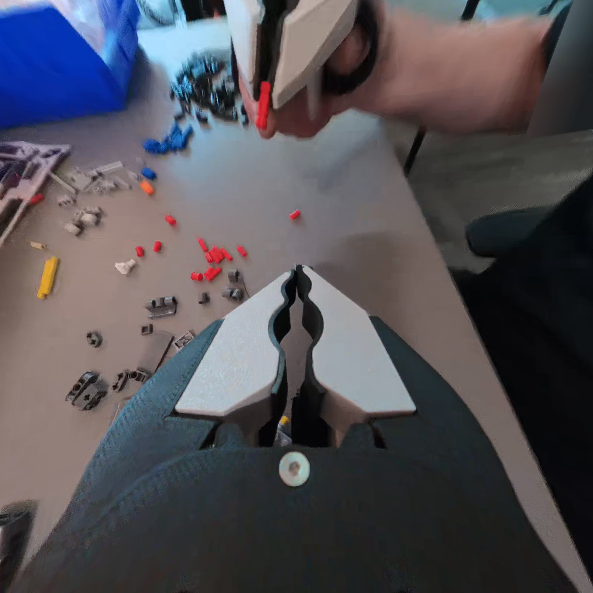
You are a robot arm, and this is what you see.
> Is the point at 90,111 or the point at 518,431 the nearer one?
the point at 518,431
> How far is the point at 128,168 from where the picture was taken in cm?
28.8 centimeters
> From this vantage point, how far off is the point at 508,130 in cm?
27.6 centimeters
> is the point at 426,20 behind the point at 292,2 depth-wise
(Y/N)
Y
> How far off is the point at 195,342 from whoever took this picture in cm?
8.4 centimeters
